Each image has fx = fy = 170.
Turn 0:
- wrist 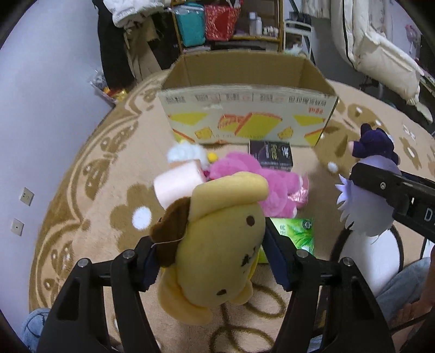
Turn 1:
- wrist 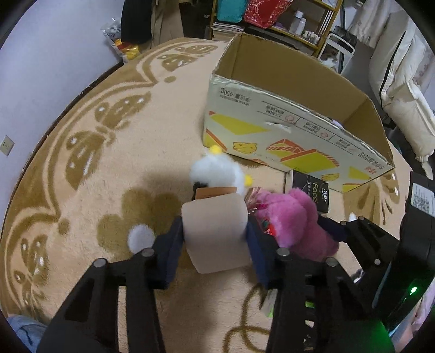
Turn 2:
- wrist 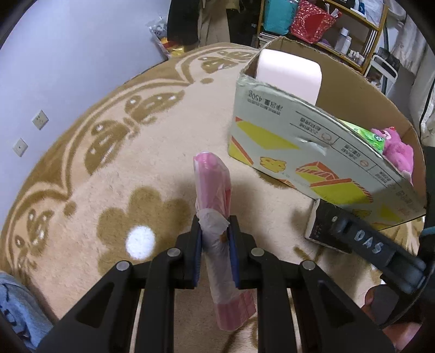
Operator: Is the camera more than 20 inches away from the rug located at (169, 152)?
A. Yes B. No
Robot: B
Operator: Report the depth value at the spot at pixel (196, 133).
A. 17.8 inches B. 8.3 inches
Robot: B
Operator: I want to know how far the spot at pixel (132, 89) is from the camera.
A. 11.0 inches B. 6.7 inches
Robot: A
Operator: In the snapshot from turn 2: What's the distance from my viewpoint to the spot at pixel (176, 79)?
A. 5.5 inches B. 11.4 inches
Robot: B
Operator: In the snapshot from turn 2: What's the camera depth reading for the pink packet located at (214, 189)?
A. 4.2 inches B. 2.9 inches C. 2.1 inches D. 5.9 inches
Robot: A
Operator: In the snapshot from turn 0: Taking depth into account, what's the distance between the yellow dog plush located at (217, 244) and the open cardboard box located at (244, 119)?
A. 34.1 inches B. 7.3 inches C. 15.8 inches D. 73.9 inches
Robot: B
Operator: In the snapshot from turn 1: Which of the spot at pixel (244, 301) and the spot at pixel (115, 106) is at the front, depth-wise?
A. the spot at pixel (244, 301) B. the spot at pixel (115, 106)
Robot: A
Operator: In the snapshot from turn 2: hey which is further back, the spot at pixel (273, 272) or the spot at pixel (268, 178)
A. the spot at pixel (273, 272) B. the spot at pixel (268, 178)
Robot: B
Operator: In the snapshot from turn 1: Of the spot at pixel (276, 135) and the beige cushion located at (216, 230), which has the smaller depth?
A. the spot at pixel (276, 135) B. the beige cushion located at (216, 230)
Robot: B
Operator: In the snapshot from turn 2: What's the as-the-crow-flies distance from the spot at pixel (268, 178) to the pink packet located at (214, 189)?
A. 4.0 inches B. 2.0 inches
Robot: A
